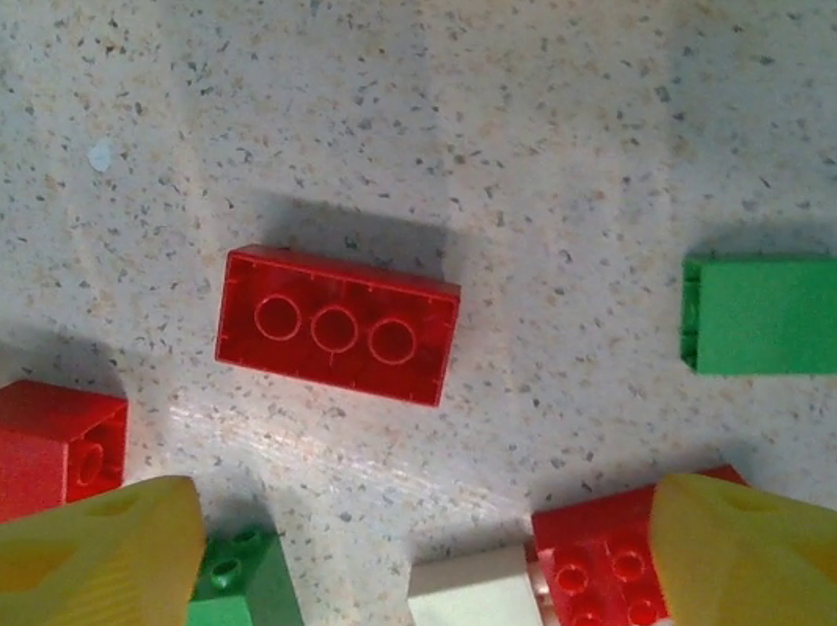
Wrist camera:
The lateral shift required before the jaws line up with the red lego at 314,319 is 29 mm left.
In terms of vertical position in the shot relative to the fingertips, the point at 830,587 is further down.
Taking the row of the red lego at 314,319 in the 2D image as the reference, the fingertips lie below it.
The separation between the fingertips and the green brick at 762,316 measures 117 mm.
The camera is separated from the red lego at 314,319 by 167 mm.
